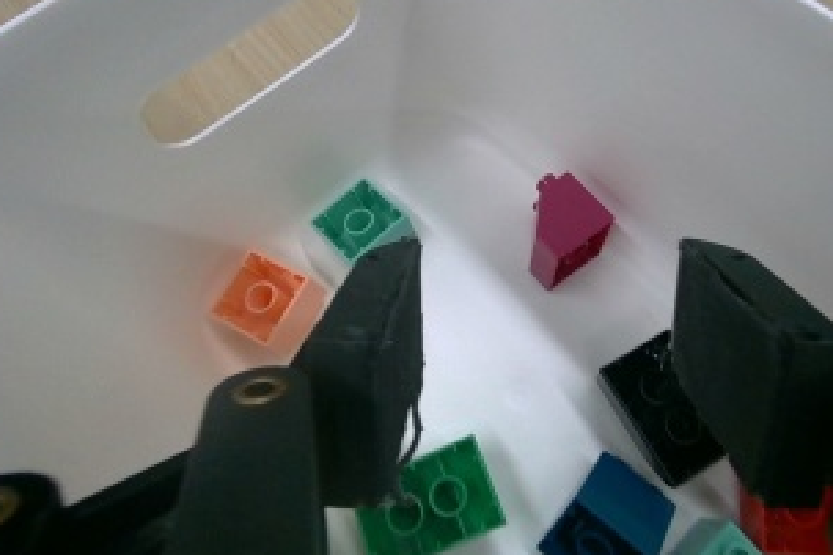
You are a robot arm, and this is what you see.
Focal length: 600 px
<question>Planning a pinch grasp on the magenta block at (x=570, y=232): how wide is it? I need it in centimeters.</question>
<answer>About 3.5 centimeters.</answer>
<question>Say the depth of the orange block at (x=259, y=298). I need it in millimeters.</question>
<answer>Somewhere near 242 millimeters.</answer>
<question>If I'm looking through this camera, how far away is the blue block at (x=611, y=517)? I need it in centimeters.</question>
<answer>The camera is 19.6 centimeters from the blue block at (x=611, y=517).</answer>
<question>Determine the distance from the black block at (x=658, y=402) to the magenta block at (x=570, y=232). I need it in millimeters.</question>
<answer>That's roughly 72 millimeters.</answer>
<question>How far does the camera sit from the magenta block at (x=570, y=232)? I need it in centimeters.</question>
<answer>Depth: 23.7 centimeters.</answer>
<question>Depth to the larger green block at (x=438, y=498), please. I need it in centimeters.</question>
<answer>Roughly 20.7 centimeters.</answer>
